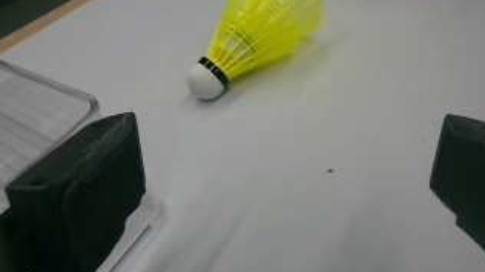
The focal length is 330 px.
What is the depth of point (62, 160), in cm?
7.1
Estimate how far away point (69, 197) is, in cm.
6.4
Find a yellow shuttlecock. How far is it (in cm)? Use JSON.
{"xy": [273, 8], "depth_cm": 23.7}
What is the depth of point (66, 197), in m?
0.06
